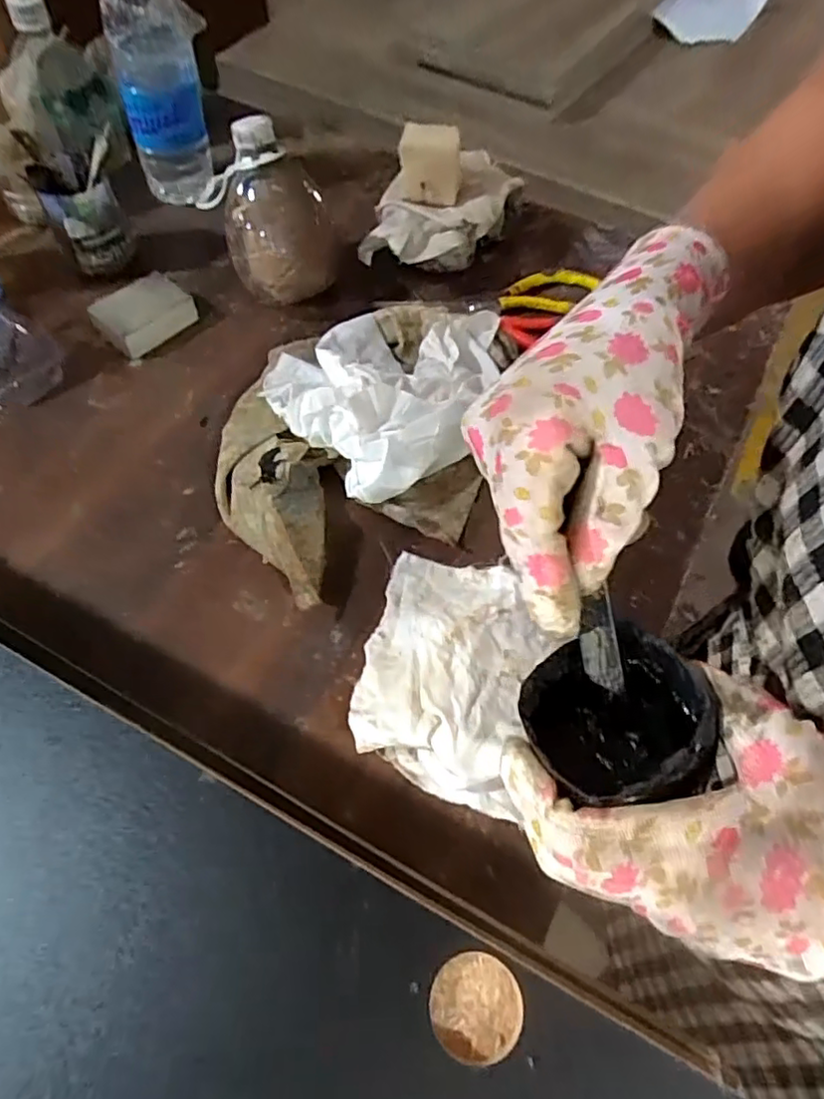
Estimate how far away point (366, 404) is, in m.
0.452
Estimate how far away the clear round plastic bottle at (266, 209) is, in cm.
52.4
